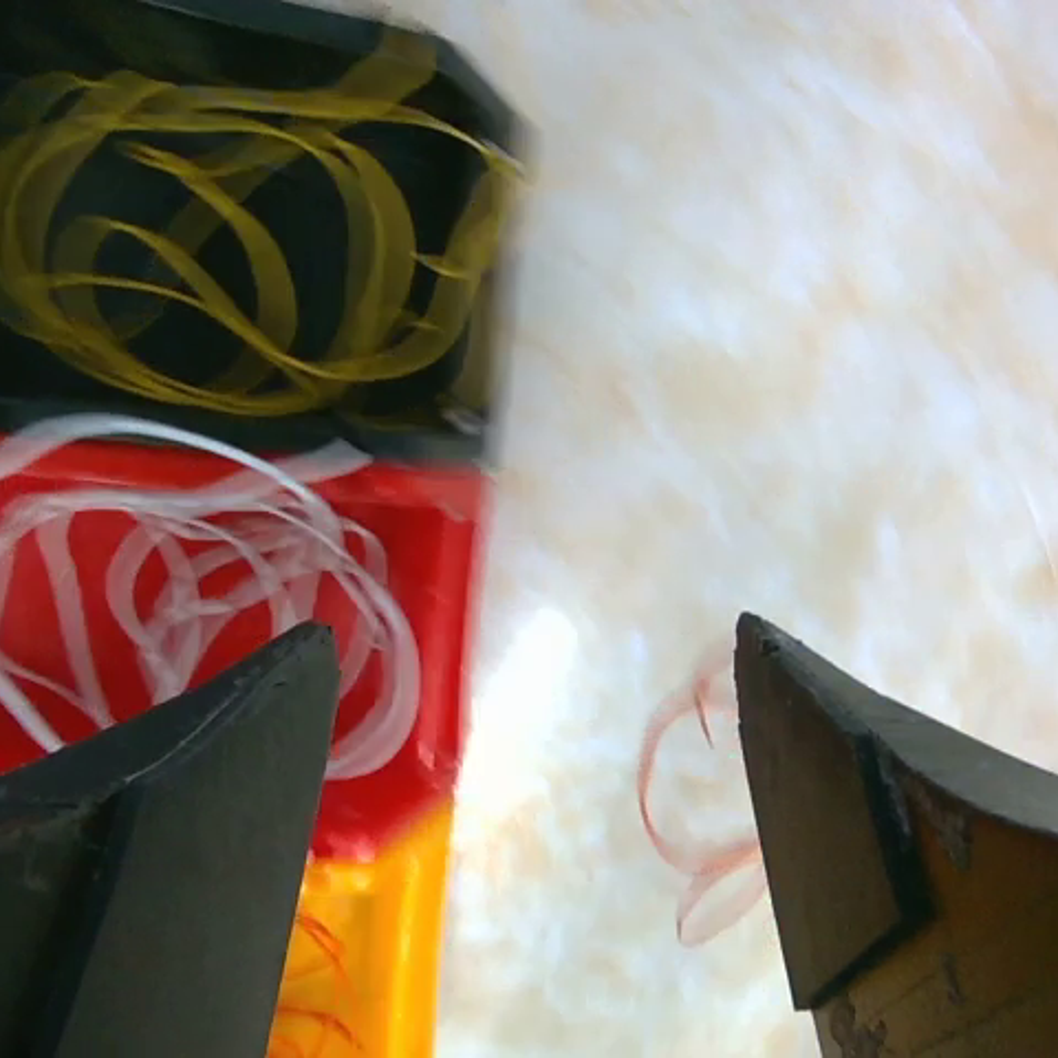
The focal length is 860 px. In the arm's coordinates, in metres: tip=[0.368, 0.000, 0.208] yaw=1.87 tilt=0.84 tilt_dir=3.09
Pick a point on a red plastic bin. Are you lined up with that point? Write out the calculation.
Red plastic bin: pixel (380, 501)
Where the gripper would land if lowered straight down: (377, 547)
Gap right in the picture ~ -0.007 m
Gap up in the picture ~ 0.018 m
Picture right, in the arm's axes = (cos(yaw), sin(yaw)) = (cos(1.87), sin(1.87)) = (-0.295, 0.956)
Picture up, in the arm's axes = (-sin(yaw), cos(yaw)) = (-0.956, -0.295)
Move = gap right * picture right + gap up * picture up = -0.007 * (-0.295, 0.956) + 0.018 * (-0.956, -0.295) = (-0.015, -0.012) m
New position = tip + move = (0.368, 0.000) + (-0.015, -0.012) = (0.353, -0.012) m
Length of the move = sqrt((-0.015)**2 + (-0.012)**2) = 0.019 m
Lined up (within 0.02 m)? 0.019 < 0.02, so yes
